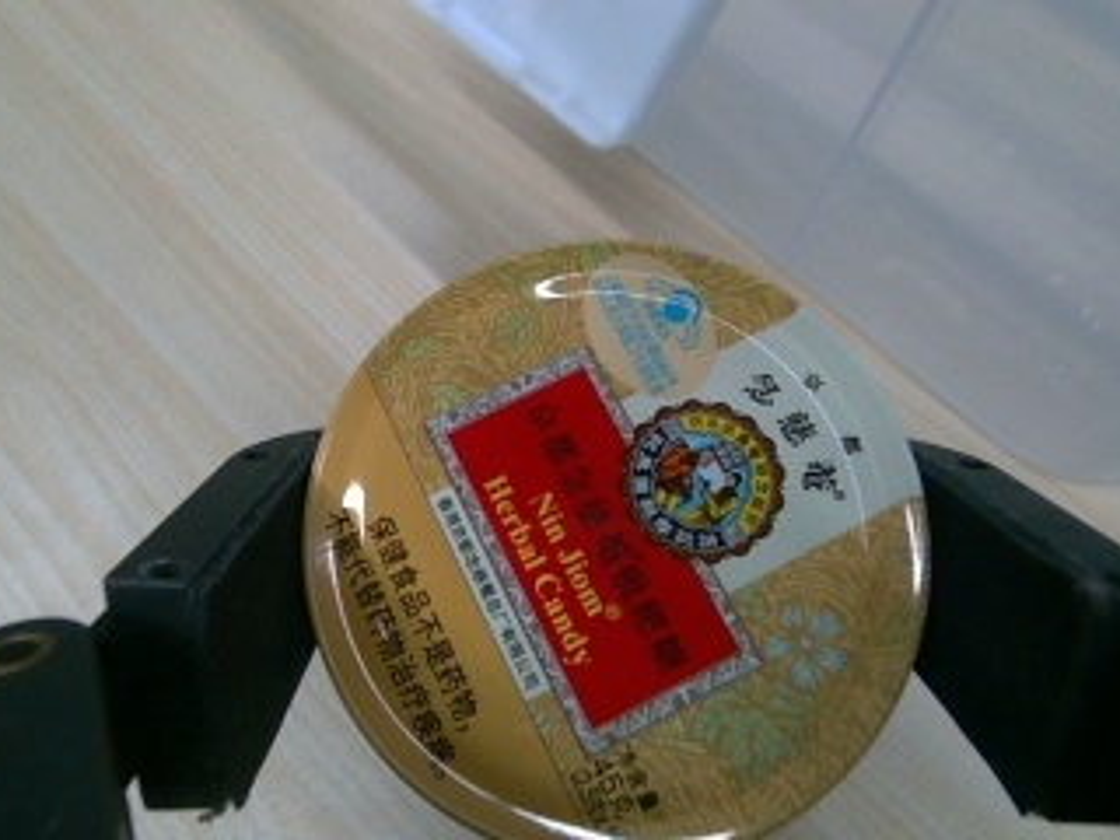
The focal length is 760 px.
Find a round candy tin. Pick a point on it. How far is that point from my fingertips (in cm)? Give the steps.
Where the fingertips would meet: pixel (583, 464), depth ≈ 11.2 cm
Round candy tin: pixel (614, 526), depth ≈ 7.8 cm
Forward = object depth − fingertip depth = 7.8 − 11.2 = -3.4 cm
Right of the fingertips ≈ 0.0 cm
Down from the fingertips ≈ 0.4 cm
Distance = √(forward² + right² + down²) = √((-3.4)² + 0.0² + 0.4²) = 3.4 cm
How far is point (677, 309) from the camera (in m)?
0.083
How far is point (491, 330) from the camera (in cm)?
8.3
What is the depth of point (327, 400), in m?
0.176
